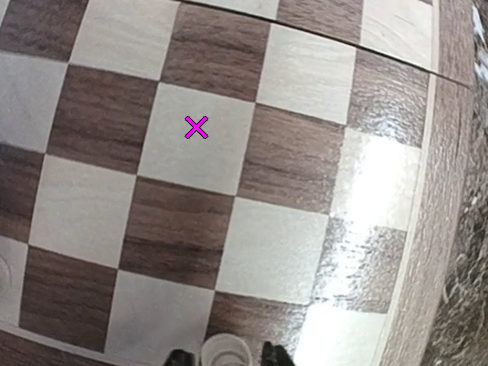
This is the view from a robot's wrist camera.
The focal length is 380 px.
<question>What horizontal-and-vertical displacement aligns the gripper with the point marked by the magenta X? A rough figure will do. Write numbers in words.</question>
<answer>left: zero inches, then up: two inches</answer>
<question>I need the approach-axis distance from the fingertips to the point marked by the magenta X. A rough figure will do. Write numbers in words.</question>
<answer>two inches</answer>
